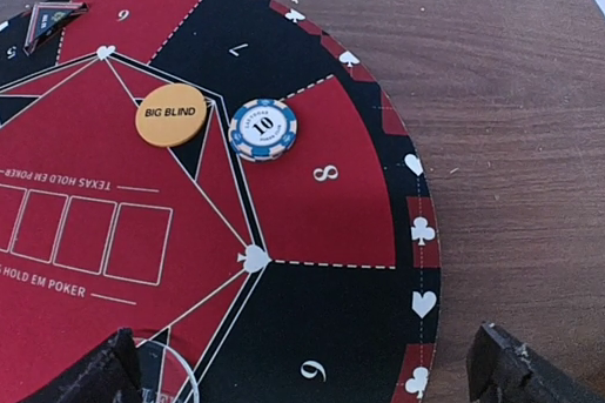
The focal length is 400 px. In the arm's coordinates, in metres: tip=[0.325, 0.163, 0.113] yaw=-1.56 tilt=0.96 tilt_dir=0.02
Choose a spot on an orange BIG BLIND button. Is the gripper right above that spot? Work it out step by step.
Orange BIG BLIND button: at (172, 116)
Going straight down, the gripper lands at: (310, 361)
Offset right in the image ≈ -0.086 m
Offset up in the image ≈ 0.145 m
Image right, in the arm's axes = (cos(yaw), sin(yaw)) = (cos(-1.56), sin(-1.56)) = (0.011, -1.000)
Image up, in the arm's axes = (-sin(yaw), cos(yaw)) = (1.000, 0.011)
Move = offset right · image right + offset up · image up = -0.086 · (0.011, -1.000) + 0.145 · (1.000, 0.011) = (0.144, 0.088) m
Goal = tip + move = (0.325, 0.163) + (0.144, 0.088) = (0.469, 0.251) m
Distance to move = √(0.144² + 0.088²) = 0.169 m
Lined up (within 0.02 m)? 0.169 ≥ 0.02, so no
